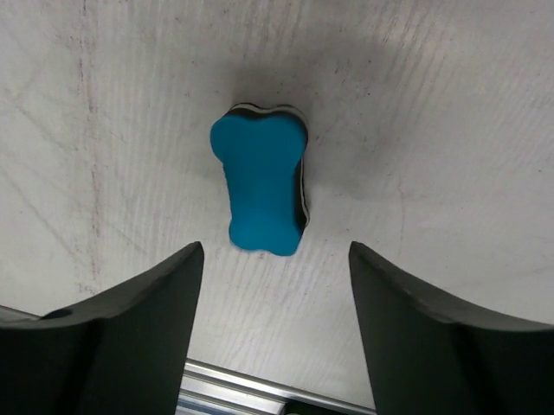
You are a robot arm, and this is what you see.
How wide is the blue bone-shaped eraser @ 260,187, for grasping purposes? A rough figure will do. Side to side, the width of the blue bone-shaped eraser @ 260,187 is about 0.04 m.
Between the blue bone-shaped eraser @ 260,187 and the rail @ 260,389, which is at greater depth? Between the rail @ 260,389 and the blue bone-shaped eraser @ 260,187, the one that lies farther from the camera is the rail.
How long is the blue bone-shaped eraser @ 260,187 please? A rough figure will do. The length of the blue bone-shaped eraser @ 260,187 is about 0.07 m.
